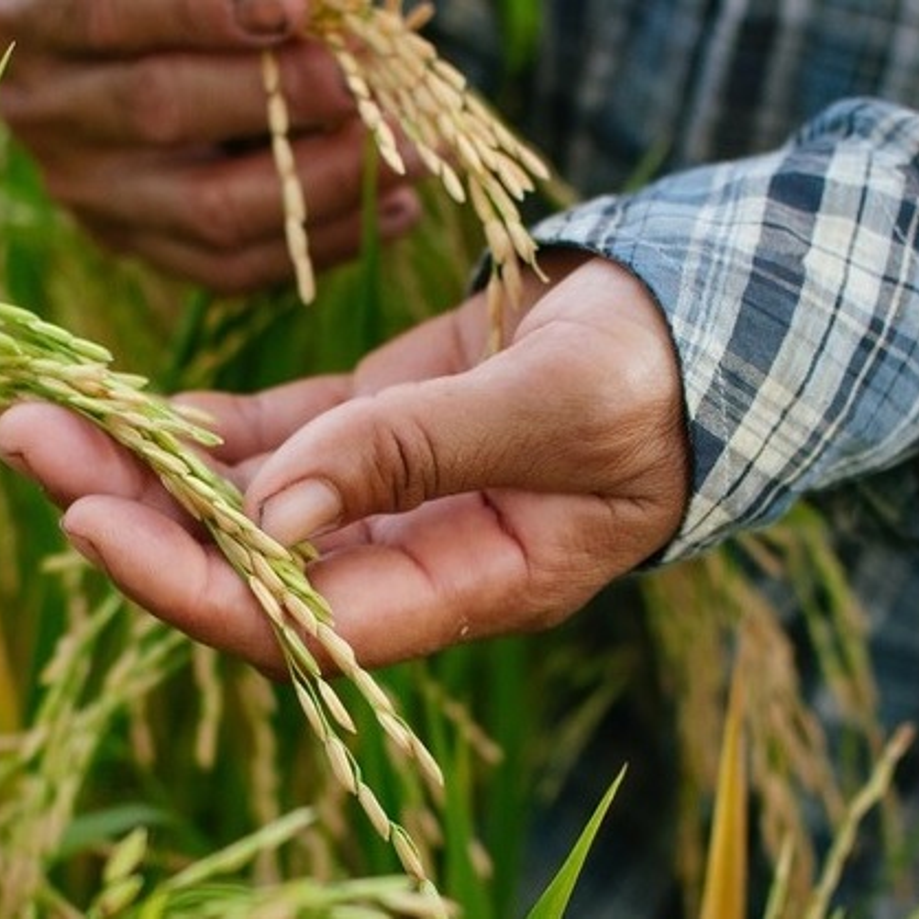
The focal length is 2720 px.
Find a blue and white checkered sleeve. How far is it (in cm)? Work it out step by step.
Location: (834, 319)
Edge pixels: (794, 139), (900, 535)
Size in the image = sqrt((900 - 794)^2 + (535 - 139)^2) = 410 px
Physical size: about 10.1 cm
Distance = focal length * physical size / size in the image = 2720 * 10.1 / 410 = 67.0 cm
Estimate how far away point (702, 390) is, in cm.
63.5
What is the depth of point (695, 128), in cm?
86.9
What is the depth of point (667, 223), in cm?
66.1
